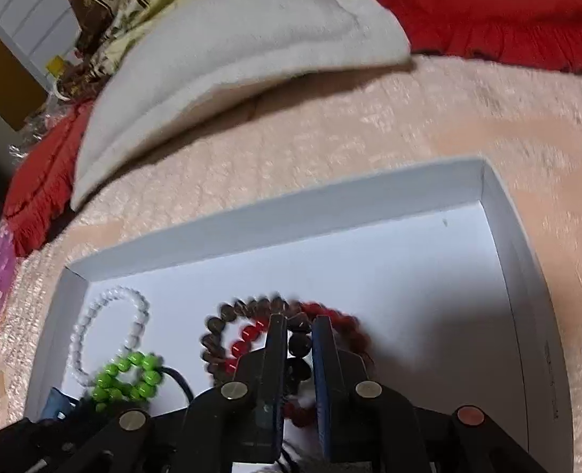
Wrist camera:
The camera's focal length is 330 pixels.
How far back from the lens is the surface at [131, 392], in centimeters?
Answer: 16.8
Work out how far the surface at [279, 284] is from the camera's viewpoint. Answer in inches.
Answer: 7.1
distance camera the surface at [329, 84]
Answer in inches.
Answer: 10.7
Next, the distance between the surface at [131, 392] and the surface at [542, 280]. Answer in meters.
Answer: 0.217
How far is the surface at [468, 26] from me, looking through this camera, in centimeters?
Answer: 21.6
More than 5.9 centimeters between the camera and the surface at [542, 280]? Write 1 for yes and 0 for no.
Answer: 1
